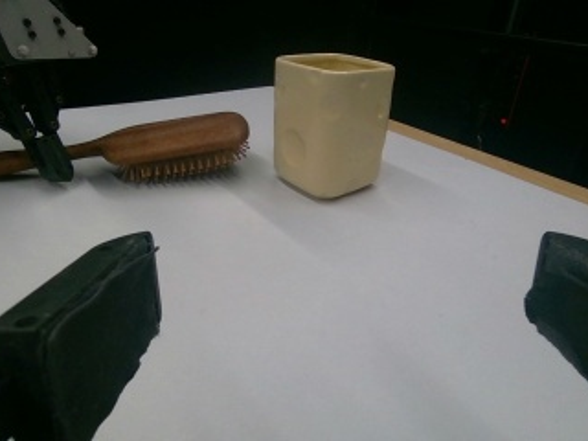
**Question:** Please tell me the depth of the spot at pixel (142, 293) as seen from the camera.
[A] 0.082 meters
[B] 0.132 meters
**Answer:** [A]

**Question:** How far is the cup at (333, 125) from me, looking through this camera?
[A] 0.311 meters
[B] 1.241 meters
[C] 0.622 meters
**Answer:** [A]

**Question:** Distance from camera: which is greater, the spot at pixel (195, 61) or the brush at (169, 138)?
[A] the brush at (169, 138)
[B] the spot at pixel (195, 61)
**Answer:** [B]

**Question:** What is the true 3D distance from the spot at pixel (186, 293) to the brush at (169, 138)?
[A] 0.087 meters
[B] 0.044 meters
[C] 0.170 meters
**Answer:** [C]

**Question:** Depth order question: does the spot at pixel (524, 394) come after the spot at pixel (531, 85) going away from the camera?
[A] No
[B] Yes
**Answer:** [A]

**Question:** Between the cup at (333, 125) and the spot at pixel (142, 293), what's the distance?
[A] 0.402 meters
[B] 0.253 meters
[C] 1.013 meters
[D] 0.638 meters
**Answer:** [B]

